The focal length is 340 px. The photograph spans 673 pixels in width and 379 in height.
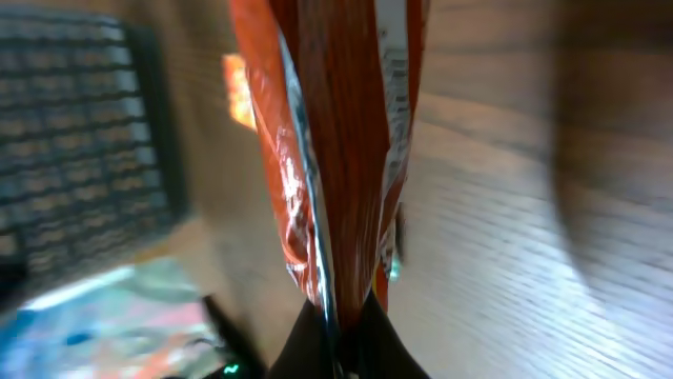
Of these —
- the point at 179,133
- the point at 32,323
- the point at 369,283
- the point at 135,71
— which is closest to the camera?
the point at 369,283

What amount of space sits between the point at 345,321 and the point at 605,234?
10.0 centimetres

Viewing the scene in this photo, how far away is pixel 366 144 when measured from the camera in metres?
0.08

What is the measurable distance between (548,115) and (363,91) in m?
0.08

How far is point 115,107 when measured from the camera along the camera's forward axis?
456 mm

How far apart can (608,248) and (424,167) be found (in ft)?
0.26

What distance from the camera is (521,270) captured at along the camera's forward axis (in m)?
0.14

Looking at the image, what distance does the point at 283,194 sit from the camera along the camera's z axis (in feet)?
0.27

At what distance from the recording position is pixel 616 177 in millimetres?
109

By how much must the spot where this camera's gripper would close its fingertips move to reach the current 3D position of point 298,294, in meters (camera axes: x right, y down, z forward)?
(-0.034, 0.068, 0.236)

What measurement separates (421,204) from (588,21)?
0.329 ft

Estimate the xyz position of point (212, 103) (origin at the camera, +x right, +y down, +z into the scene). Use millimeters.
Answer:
(-131, -92, 369)

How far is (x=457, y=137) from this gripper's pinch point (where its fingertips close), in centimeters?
9.6

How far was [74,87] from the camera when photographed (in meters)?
0.42

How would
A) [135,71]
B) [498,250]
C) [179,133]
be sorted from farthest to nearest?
[179,133] > [135,71] > [498,250]

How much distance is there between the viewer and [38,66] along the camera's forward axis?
394 mm

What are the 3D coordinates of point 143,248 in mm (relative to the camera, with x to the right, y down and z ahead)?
(-301, 96, 538)

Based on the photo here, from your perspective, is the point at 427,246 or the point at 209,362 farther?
the point at 209,362

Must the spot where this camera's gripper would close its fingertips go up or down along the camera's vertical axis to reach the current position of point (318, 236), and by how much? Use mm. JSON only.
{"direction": "up", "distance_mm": 24}

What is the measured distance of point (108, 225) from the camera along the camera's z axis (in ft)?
1.60

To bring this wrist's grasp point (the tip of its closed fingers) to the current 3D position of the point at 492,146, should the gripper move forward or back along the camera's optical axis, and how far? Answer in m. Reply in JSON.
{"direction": "forward", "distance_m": 0.044}

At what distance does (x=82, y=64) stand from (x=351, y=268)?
49.8cm

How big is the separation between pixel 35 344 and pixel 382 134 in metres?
1.25

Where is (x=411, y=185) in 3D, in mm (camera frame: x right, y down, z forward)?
(41, -1, 179)

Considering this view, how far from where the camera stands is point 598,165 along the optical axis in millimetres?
112

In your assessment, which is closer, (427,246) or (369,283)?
(369,283)

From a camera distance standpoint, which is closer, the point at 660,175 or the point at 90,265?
the point at 660,175
